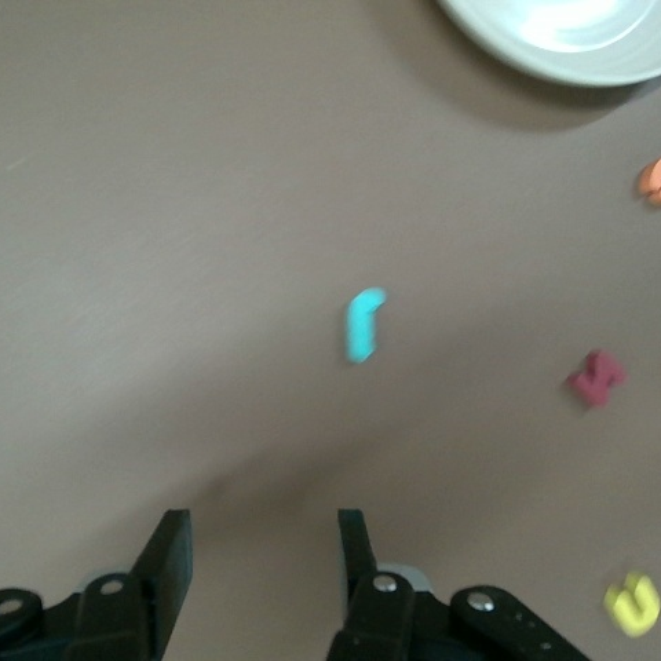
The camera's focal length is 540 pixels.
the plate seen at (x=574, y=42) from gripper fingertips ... 30 centimetres.
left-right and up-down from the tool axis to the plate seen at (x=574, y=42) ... 16 centimetres to the right, 21 centimetres up.
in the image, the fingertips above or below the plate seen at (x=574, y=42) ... Below.
